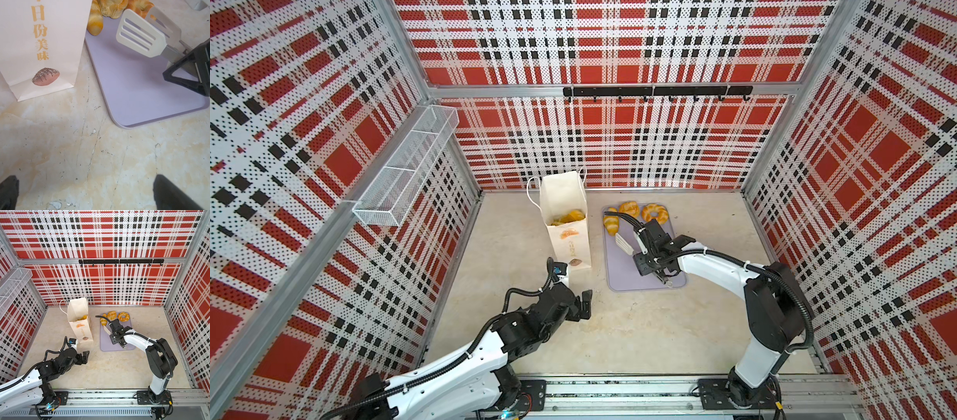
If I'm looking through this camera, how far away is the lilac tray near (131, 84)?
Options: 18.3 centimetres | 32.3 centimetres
32.3 centimetres

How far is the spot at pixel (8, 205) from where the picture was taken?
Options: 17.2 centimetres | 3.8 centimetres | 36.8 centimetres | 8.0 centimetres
8.0 centimetres

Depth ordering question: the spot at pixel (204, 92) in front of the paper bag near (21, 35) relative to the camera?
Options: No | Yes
No

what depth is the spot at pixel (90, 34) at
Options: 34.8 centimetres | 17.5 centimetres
34.8 centimetres

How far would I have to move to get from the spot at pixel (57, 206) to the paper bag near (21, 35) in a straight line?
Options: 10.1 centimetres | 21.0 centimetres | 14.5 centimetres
21.0 centimetres

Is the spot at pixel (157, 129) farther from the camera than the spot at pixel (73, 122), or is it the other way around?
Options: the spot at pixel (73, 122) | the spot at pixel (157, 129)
the spot at pixel (157, 129)

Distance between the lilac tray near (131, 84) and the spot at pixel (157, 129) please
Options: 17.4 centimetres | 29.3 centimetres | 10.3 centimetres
10.3 centimetres

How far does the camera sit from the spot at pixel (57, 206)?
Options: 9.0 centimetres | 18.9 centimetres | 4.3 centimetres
18.9 centimetres

